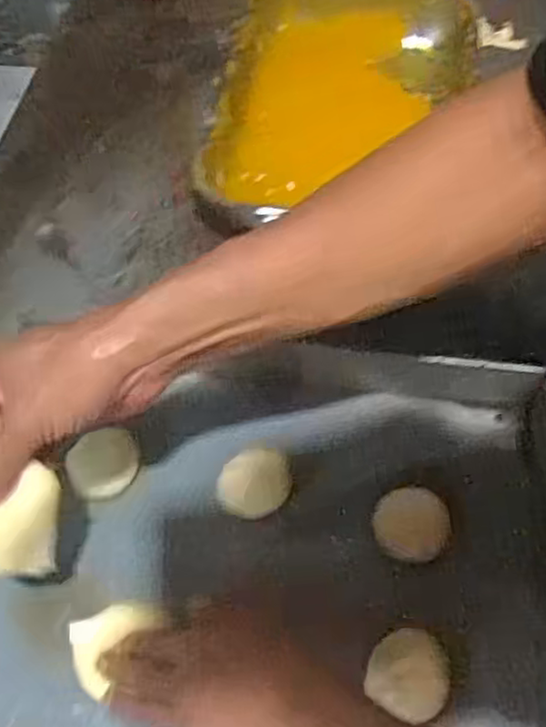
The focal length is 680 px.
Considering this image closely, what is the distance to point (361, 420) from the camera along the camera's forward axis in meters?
0.585

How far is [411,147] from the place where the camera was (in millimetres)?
350

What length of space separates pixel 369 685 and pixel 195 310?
28.7cm

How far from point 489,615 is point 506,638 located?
0.019 metres

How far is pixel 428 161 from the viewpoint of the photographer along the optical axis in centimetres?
34.5

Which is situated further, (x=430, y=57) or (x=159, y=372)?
(x=430, y=57)

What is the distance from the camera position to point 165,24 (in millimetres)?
897

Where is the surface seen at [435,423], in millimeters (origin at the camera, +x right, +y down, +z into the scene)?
(140, 51, 582)

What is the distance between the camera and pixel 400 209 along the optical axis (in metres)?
0.350

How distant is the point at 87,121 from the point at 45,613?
55.5cm

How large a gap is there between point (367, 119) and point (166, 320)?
1.986 feet

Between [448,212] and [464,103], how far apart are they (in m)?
0.056

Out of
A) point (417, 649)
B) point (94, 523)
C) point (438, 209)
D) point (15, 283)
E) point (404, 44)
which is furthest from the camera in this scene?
point (404, 44)

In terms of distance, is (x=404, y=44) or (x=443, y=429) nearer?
(x=443, y=429)

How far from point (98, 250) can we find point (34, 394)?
37.5 cm

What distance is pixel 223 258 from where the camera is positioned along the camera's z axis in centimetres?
36.2

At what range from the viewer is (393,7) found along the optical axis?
2.735 ft

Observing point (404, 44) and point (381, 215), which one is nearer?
point (381, 215)

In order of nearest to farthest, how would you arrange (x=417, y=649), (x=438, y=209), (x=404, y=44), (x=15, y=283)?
(x=438, y=209) < (x=417, y=649) < (x=15, y=283) < (x=404, y=44)

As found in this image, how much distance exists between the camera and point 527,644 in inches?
19.59

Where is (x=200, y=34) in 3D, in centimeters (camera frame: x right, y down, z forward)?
(-9.4, -42.8, 89.4)

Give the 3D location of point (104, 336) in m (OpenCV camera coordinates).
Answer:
(-0.086, -0.014, 0.356)

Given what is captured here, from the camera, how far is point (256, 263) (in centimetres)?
35.7
